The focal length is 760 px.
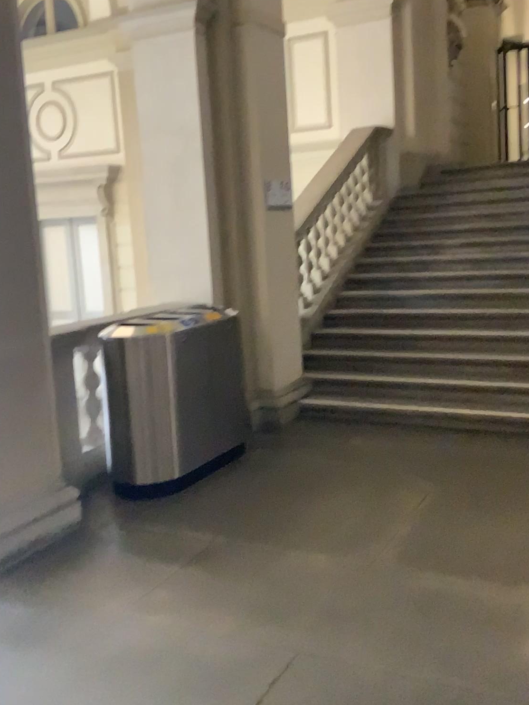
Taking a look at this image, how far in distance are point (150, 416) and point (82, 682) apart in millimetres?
1882

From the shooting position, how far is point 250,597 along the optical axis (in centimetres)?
330

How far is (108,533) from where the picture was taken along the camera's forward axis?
13.3 ft

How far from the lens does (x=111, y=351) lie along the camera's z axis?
14.5 ft

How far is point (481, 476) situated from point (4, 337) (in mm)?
2779

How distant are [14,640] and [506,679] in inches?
72.8

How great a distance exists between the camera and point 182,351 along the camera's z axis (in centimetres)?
463

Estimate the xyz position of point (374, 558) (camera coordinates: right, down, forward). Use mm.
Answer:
(512, 951, 3584)

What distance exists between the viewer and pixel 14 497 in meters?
3.96

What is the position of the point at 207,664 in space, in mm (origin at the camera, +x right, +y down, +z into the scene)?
(-204, 1122, 2817)

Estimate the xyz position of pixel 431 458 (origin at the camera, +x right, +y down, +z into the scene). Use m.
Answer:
(1.06, 0.67, 4.83)

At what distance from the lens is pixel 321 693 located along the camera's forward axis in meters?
2.58

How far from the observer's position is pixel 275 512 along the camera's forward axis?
13.8 feet

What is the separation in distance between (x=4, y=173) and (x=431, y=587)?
2810 millimetres

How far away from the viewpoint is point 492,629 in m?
2.91

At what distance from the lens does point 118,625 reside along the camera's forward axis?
10.3 feet
